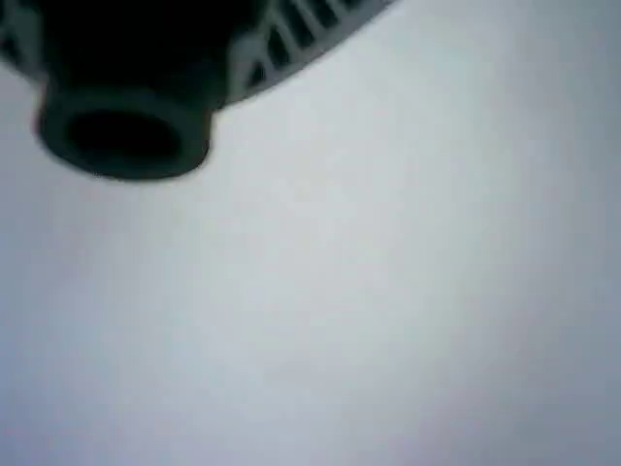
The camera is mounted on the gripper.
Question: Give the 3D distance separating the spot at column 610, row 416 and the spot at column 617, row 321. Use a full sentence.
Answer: The Euclidean distance from the spot at column 610, row 416 to the spot at column 617, row 321 measures 0.058 m.

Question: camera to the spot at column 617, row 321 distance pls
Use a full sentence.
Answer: The camera is separated from the spot at column 617, row 321 by 0.278 m.

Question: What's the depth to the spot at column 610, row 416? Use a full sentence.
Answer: The image puts the spot at column 610, row 416 at a depth of 0.256 m.

